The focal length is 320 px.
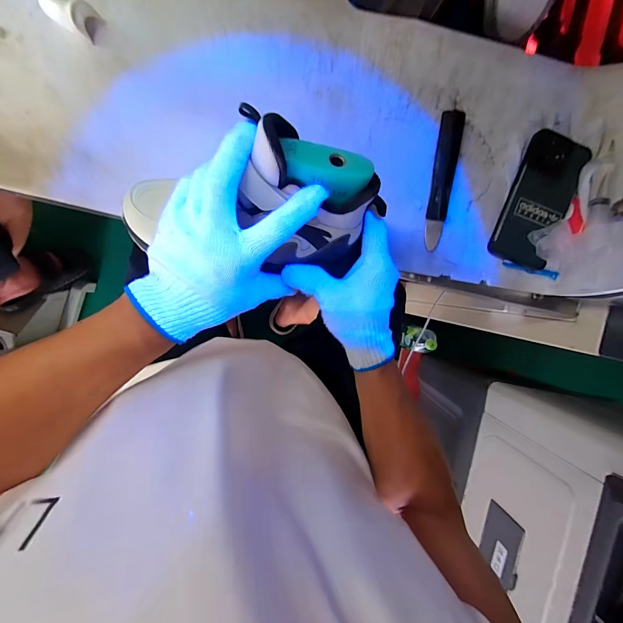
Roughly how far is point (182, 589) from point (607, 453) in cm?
59.3

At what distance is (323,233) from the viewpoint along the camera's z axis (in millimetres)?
300

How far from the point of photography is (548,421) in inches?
21.84

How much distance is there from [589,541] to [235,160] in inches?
27.05

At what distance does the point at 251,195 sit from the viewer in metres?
0.264

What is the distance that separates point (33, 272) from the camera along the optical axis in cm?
86.2

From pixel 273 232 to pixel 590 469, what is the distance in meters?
0.586

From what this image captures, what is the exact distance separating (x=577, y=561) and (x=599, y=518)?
95 millimetres

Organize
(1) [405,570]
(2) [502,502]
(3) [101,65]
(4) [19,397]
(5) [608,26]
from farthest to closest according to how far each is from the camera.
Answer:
(2) [502,502], (5) [608,26], (3) [101,65], (4) [19,397], (1) [405,570]

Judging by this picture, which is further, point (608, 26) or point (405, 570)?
point (608, 26)

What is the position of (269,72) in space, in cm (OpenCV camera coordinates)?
(-4.9, -28.1, 37.1)

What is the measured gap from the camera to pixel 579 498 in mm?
490

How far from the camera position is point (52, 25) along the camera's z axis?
33.8cm

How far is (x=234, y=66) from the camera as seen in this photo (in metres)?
0.368

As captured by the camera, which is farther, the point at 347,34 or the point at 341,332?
the point at 347,34

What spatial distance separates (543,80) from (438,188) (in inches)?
7.76

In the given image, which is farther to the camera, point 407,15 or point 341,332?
point 407,15

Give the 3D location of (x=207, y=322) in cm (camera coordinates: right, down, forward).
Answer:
(-9.7, 1.0, 29.6)

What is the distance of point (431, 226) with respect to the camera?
0.406m

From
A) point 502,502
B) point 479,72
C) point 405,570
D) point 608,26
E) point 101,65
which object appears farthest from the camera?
point 502,502

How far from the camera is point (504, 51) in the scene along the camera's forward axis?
1.290 feet

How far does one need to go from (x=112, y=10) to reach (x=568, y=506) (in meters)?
0.912

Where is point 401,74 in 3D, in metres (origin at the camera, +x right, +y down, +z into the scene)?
(0.110, -0.291, 0.389)
